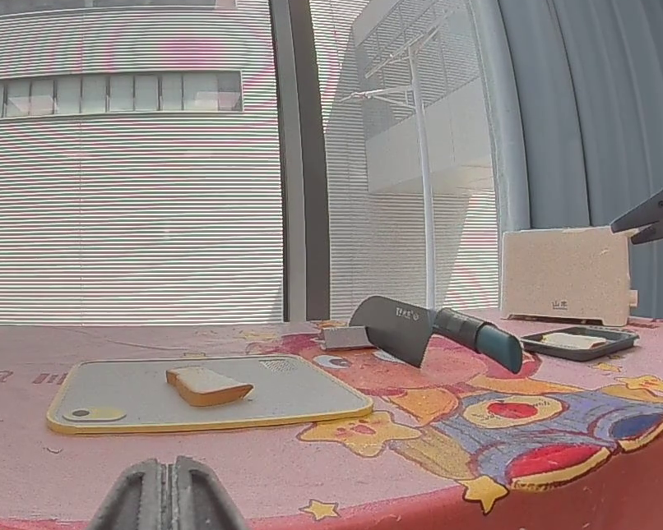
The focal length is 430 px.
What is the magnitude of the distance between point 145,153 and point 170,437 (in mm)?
966

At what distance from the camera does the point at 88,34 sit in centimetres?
98.2

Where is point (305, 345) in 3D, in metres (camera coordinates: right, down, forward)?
(-0.033, 0.111, 0.609)

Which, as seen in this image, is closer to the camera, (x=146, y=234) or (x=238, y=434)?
(x=238, y=434)

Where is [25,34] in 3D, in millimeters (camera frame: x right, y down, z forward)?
(-810, -680, 909)

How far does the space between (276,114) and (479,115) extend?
0.662 m

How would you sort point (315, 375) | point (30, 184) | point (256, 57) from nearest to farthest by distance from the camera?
point (315, 375)
point (30, 184)
point (256, 57)

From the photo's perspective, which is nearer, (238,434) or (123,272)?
(238,434)

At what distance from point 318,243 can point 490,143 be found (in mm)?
661

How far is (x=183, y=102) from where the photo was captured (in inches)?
42.82

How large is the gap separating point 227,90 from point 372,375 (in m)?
0.949

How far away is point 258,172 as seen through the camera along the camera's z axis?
45.98 inches

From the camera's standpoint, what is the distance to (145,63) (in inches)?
41.13

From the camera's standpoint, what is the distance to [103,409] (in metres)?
0.290

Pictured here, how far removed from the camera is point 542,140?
47.72 inches

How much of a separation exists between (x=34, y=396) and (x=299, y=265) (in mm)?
856

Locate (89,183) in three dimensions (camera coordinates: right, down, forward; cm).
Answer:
(-62.1, -21.9, 100.0)

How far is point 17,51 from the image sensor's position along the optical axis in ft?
2.964

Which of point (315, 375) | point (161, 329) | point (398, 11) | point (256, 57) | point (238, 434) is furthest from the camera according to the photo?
point (398, 11)

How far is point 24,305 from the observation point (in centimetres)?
94.1

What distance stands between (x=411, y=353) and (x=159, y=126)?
2.977ft

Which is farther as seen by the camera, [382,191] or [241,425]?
[382,191]

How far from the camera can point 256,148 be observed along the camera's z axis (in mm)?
1164
